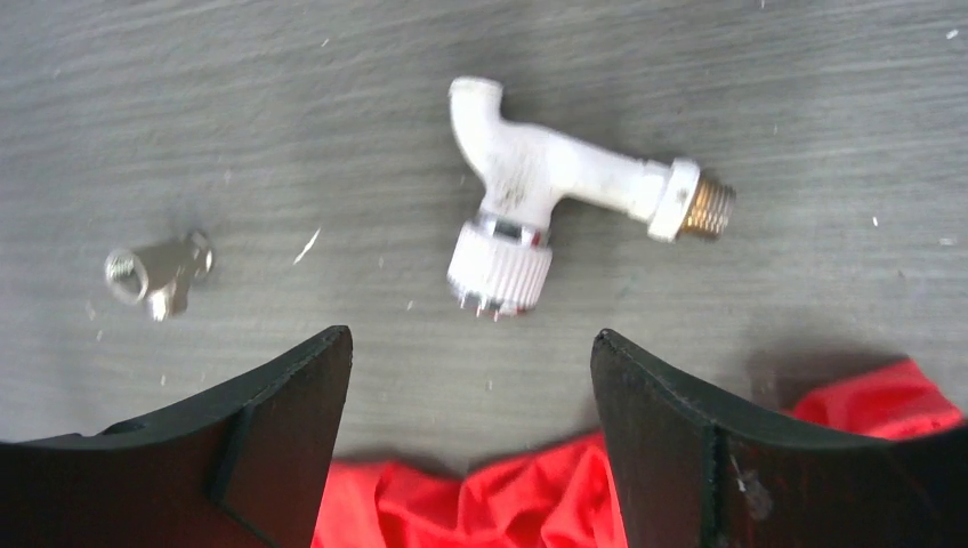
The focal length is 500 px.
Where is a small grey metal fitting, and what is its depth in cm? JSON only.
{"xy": [152, 271], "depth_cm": 23.7}
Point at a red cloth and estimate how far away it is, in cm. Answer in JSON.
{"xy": [535, 501], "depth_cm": 22.8}
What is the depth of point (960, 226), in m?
0.16
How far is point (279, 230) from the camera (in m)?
0.25
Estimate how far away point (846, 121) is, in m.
0.16
